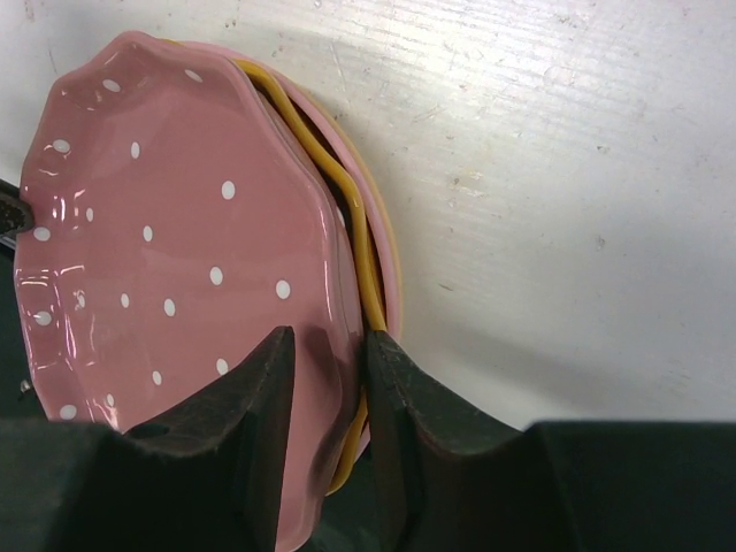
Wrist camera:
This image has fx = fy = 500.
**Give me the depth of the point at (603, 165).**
~17.5 cm.

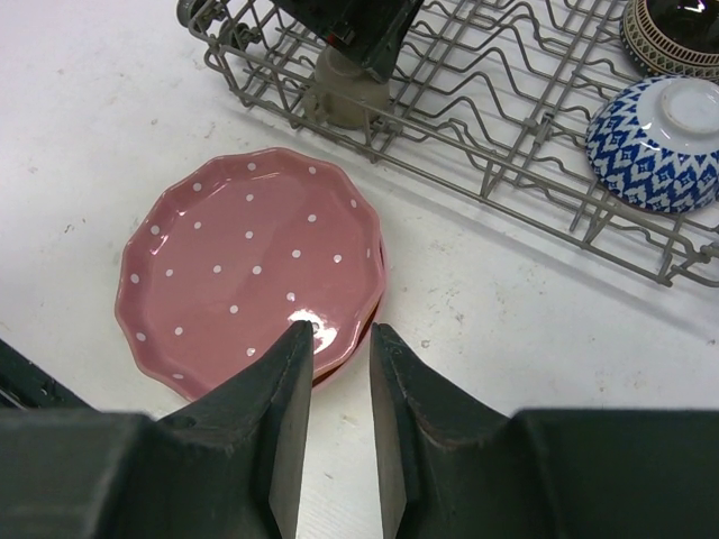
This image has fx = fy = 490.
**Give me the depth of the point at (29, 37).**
~53.0 cm.

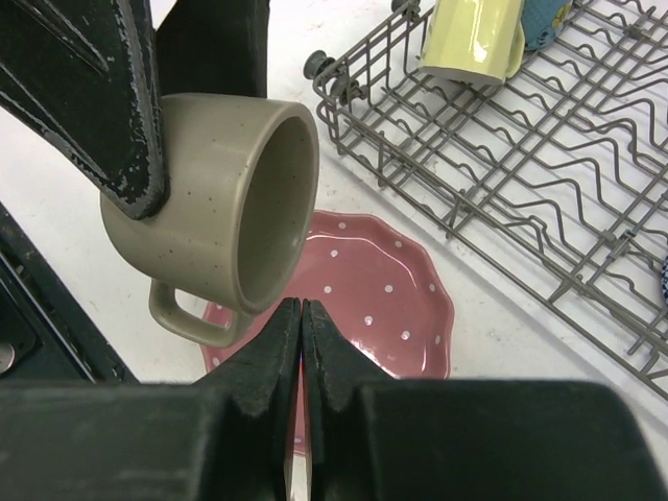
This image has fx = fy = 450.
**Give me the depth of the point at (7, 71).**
~10.8 cm.

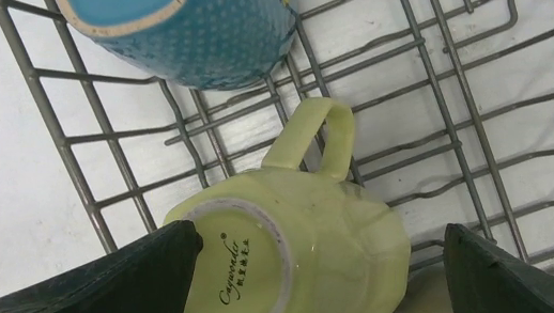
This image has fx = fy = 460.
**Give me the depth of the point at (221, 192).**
~15.2 cm.

